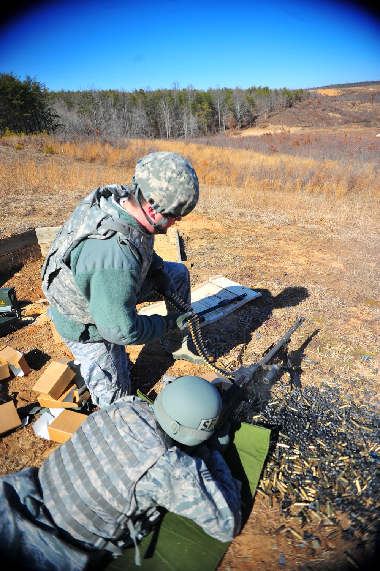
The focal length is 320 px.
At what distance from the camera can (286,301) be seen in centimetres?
542

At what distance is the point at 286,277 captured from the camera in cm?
623

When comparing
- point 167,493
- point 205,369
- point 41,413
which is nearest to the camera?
point 167,493

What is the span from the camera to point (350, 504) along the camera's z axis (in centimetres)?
240

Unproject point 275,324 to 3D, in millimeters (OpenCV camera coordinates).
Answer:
(1284, 583, 4816)

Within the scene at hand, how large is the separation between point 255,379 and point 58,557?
2.35 metres

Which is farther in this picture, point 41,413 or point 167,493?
point 41,413

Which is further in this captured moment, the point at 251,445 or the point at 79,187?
the point at 79,187

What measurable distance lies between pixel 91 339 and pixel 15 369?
5.68 feet

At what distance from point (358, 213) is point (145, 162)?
9.07 meters

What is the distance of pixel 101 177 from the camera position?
43.4ft

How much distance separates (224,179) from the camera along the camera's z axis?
13.8 meters

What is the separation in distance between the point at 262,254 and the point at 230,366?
3.93 metres

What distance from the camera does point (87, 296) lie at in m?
2.38

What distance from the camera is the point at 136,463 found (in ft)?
6.06

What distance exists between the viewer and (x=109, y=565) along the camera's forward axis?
2033 millimetres

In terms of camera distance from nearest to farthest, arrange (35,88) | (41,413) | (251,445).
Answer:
(251,445), (41,413), (35,88)

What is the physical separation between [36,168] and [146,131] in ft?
83.8

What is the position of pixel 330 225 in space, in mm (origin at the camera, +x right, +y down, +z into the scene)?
(3988, -1690, 9062)

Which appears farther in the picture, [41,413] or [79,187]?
[79,187]

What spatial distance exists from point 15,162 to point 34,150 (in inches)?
203

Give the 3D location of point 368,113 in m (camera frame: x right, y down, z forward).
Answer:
(22.00, -21.23, 39.38)

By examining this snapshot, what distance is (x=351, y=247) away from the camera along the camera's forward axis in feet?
24.9
